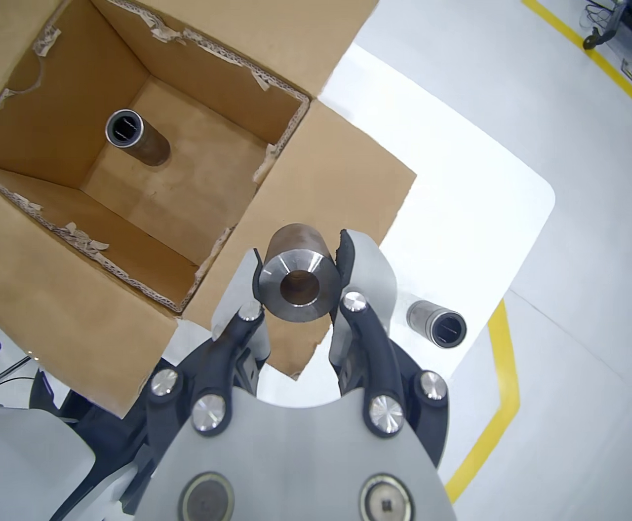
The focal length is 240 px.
- If you reflected this image in a mirror held along its side edge, would the reflection show the short metal tube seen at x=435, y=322 to the left or right of the grey metal cylinder seen at x=128, y=130?
= left
- Along the camera's left-right direction, which way would the short metal tube have to move to get farther from the grey metal cylinder seen at x=128, y=130: left or right?
= right
- Which way should the box seen at x=115, y=246 slide to reach the nearer side edge of the photo, right or left?
= left
